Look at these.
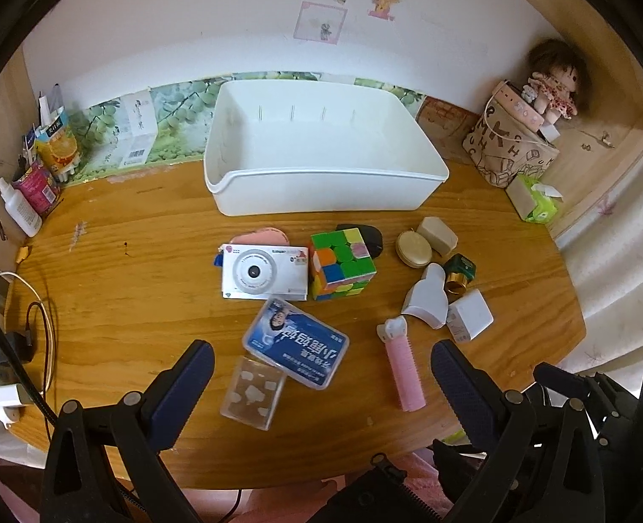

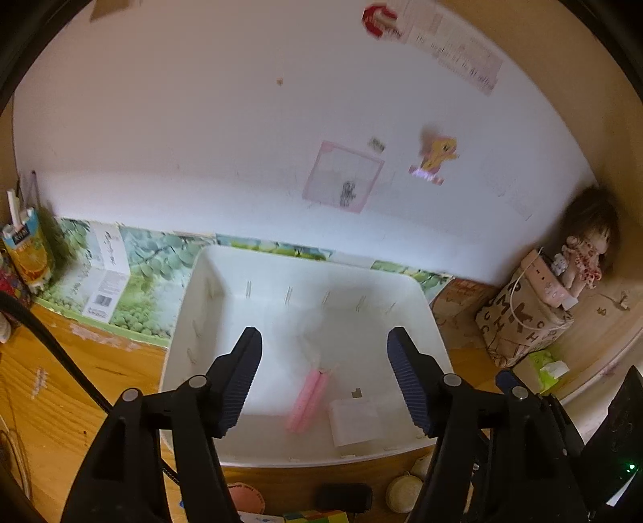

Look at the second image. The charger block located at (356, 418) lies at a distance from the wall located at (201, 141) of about 0.337 metres.
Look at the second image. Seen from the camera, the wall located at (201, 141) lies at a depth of 0.203 metres.
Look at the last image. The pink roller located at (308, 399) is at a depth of 0.253 metres.
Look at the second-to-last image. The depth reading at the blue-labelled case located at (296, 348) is 0.223 metres.
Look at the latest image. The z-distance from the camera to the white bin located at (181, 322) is 0.213 metres.
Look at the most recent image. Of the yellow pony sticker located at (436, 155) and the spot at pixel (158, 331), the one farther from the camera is the spot at pixel (158, 331).
